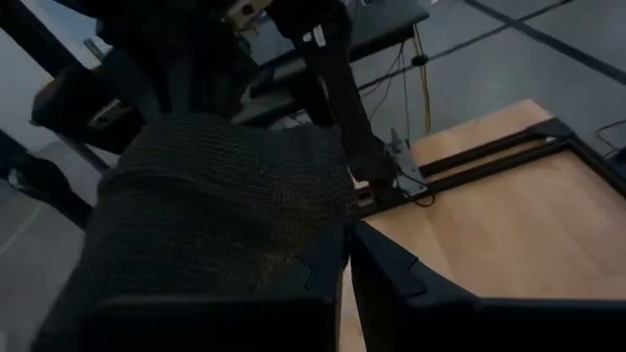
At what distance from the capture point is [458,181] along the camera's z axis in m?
0.665

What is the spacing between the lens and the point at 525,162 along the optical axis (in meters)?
0.637

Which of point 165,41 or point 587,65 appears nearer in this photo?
point 165,41

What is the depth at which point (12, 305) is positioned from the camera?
2.518 m

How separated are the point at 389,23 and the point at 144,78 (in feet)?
2.766

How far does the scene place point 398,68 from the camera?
107.53 inches

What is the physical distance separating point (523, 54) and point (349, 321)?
2.421m

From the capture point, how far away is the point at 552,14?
2.382 metres

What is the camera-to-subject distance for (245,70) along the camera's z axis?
183mm

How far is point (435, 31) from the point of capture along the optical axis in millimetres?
2946

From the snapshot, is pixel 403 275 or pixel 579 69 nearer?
pixel 403 275

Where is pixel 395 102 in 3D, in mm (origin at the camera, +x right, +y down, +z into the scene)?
(604, -567, 2389)

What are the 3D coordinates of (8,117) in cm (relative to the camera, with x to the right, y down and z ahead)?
(-351.4, -67.9, 358.4)

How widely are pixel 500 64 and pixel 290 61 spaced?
1.928 meters

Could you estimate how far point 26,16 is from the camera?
1.395 feet

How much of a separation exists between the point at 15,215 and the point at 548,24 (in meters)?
5.890

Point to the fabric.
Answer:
(204, 215)

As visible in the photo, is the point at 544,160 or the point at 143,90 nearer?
the point at 143,90
